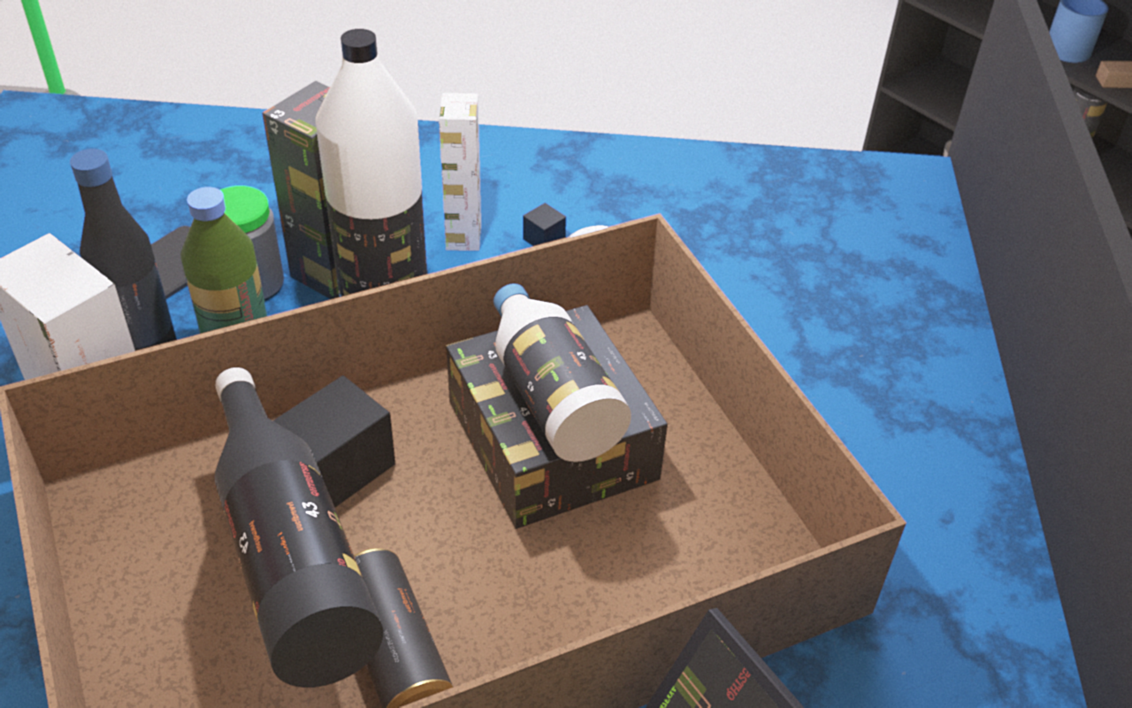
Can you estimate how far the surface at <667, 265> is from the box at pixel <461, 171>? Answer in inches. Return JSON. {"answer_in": 9.2}
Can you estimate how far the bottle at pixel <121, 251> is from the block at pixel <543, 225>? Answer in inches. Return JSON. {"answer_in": 16.9}
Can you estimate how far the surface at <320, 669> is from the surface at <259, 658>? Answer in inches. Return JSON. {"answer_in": 5.7}
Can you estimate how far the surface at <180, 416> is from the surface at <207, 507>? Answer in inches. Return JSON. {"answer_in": 3.5}
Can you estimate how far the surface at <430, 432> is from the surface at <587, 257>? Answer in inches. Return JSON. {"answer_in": 8.7}
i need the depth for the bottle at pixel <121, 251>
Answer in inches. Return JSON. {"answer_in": 41.3}
